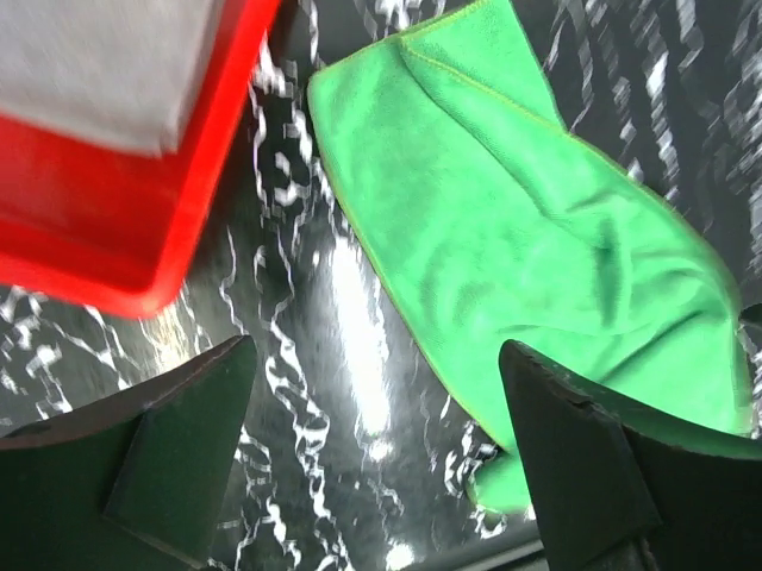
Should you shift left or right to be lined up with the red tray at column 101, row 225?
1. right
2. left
2. left
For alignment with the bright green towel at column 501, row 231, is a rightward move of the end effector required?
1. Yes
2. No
1. Yes
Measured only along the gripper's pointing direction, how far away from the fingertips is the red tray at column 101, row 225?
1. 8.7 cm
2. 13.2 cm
2. 13.2 cm
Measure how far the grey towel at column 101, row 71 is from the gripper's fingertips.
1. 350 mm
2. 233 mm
2. 233 mm
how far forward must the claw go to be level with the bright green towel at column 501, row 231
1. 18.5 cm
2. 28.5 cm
1. 18.5 cm
